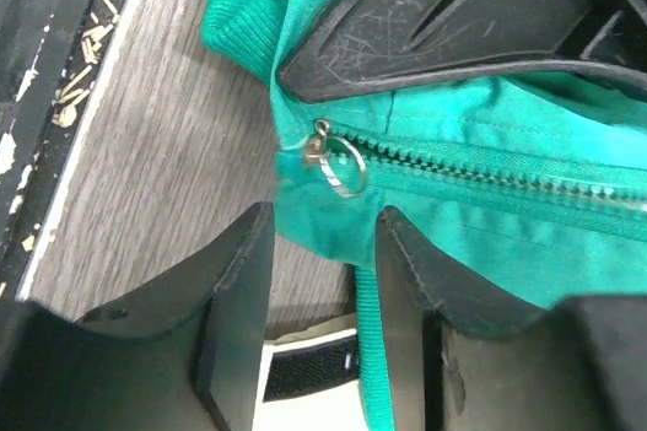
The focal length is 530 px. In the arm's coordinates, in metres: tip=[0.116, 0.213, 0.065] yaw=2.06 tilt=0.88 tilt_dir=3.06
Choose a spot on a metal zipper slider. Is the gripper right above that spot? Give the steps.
Metal zipper slider: at (314, 150)
Going straight down, the gripper lands at: (283, 197)
Offset right in the picture ≈ 0.004 m
Offset up in the picture ≈ 0.017 m
Picture right, in the arm's axes = (cos(yaw), sin(yaw)) = (cos(2.06), sin(2.06)) = (-0.470, 0.883)
Picture up, in the arm's axes = (-sin(yaw), cos(yaw)) = (-0.883, -0.470)
Move = offset right × picture right + offset up × picture up = 0.004 × (-0.470, 0.883) + 0.017 × (-0.883, -0.470) = (-0.017, -0.004) m
New position = tip + move = (0.116, 0.213) + (-0.017, -0.004) = (0.099, 0.209) m
Length of the move = √((-0.017)² + (-0.004)²) = 0.017 m
Lined up (within 0.02 m)? 0.017 < 0.02, so yes
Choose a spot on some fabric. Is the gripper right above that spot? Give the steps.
Fabric: at (521, 162)
Going straight down, the gripper lands at: (283, 197)
Offset right in the picture ≈ 0.044 m
Offset up in the picture ≈ 0.015 m
Picture right, in the arm's axes = (cos(yaw), sin(yaw)) = (cos(2.06), sin(2.06)) = (-0.470, 0.883)
Picture up, in the arm's axes = (-sin(yaw), cos(yaw)) = (-0.883, -0.470)
Move = offset right × picture right + offset up × picture up = 0.044 × (-0.470, 0.883) + 0.015 × (-0.883, -0.470) = (-0.034, 0.032) m
New position = tip + move = (0.116, 0.213) + (-0.034, 0.032) = (0.082, 0.245) m
Length of the move = √((-0.034)² + 0.032²) = 0.047 m
Lined up (within 0.02 m)? 0.047 ≥ 0.02, so no
